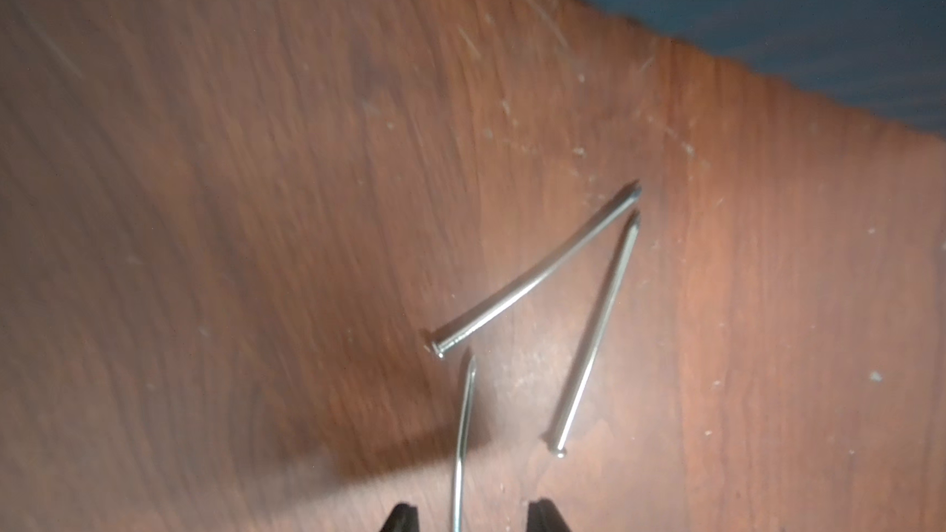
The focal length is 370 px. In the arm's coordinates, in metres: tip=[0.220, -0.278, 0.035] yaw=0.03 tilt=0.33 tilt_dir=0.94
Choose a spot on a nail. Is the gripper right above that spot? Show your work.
Nail: pixel (475, 318)
Going straight down, the gripper lands at: (465, 454)
Error right in the image ≈ 0.003 m
Error up in the image ≈ 0.041 m
Image right, in the arm's axes = (cos(yaw), sin(yaw)) = (cos(0.03), sin(0.03)) = (1.000, 0.030)
Image up, in the arm's axes = (-sin(yaw), cos(yaw)) = (-0.030, 1.000)
Move = error right * image right + error up * image up = 0.003 * (1.000, 0.030) + 0.041 * (-0.030, 1.000) = (0.002, 0.041) m
New position = tip + move = (0.220, -0.278) + (0.002, 0.041) = (0.222, -0.237) m
Length of the move = sqrt(0.002^2 + 0.041^2) = 0.041 m
Lined up (within 0.02 m)? 0.041 >= 0.02, so no
